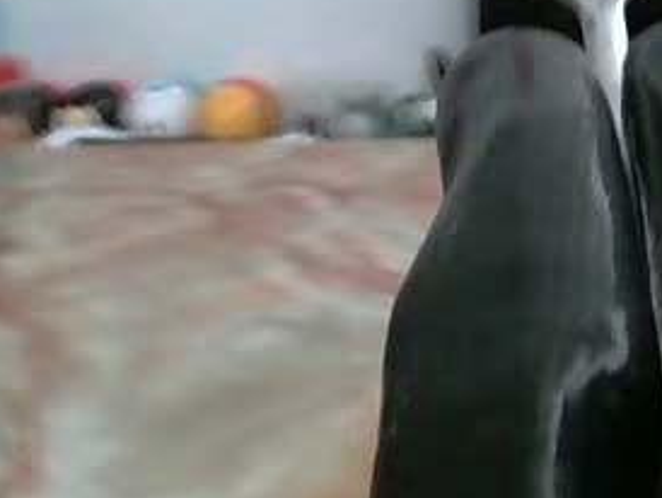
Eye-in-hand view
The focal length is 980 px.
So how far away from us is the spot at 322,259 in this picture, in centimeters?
60.6 centimeters.
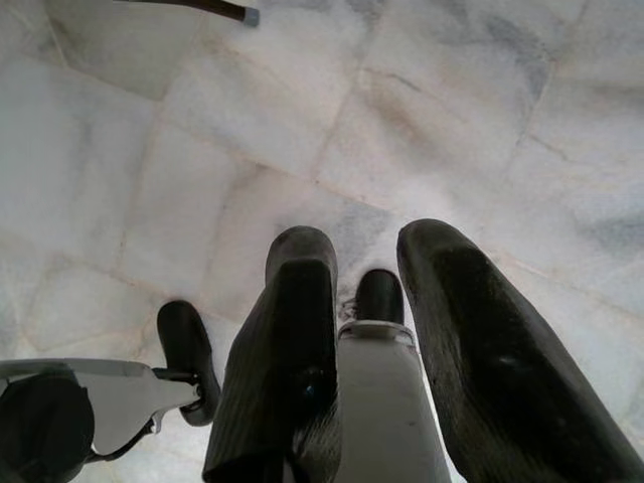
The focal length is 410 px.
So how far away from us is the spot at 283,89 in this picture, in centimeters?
64.9 centimeters.
